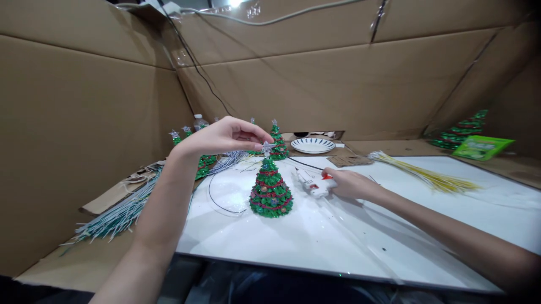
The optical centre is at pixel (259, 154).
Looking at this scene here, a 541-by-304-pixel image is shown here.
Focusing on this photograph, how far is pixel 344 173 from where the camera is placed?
0.29 metres

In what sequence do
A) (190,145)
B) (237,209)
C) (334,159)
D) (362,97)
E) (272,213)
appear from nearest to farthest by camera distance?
(190,145) → (272,213) → (237,209) → (334,159) → (362,97)

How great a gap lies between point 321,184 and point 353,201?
0.08 metres

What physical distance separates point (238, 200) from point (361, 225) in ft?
0.86

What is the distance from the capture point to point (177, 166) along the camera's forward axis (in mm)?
180

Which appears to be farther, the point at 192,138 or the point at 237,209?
the point at 237,209

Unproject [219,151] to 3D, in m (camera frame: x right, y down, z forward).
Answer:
(-0.054, -0.006, 0.181)

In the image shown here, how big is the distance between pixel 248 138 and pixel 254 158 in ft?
1.07

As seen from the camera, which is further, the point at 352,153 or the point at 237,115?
the point at 237,115

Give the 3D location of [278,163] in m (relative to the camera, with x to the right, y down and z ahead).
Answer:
(0.076, 0.046, 0.497)

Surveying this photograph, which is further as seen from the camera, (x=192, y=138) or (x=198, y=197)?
(x=198, y=197)

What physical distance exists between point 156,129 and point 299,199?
54.7cm

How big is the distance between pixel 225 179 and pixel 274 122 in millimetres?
305

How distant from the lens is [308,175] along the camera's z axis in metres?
0.36

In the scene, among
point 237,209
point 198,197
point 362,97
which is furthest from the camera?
point 362,97

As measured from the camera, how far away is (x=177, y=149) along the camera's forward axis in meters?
0.17

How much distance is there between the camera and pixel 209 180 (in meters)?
0.43

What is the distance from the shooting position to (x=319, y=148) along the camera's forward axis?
57.1cm

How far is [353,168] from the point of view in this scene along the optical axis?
1.389 feet

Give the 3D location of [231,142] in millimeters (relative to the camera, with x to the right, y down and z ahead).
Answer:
(-37, -22, 182)

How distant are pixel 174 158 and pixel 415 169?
0.60m

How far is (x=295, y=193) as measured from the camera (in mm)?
348

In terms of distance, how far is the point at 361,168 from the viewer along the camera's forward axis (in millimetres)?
420
